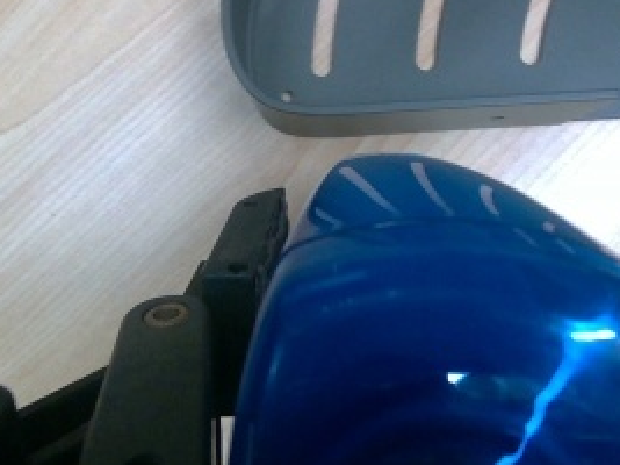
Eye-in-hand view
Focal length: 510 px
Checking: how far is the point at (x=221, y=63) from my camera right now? 19.8 centimeters.
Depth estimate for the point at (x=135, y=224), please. 20.1 centimeters.
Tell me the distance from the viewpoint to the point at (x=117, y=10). 20.0 centimeters.
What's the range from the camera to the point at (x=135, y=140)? 20.0 centimeters.
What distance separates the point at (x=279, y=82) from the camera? 19.6 centimeters.
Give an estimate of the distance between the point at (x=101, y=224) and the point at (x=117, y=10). 8.5 centimeters.
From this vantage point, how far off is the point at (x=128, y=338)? 7.6 centimeters.
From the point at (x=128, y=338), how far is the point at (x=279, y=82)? 14.2 centimeters.
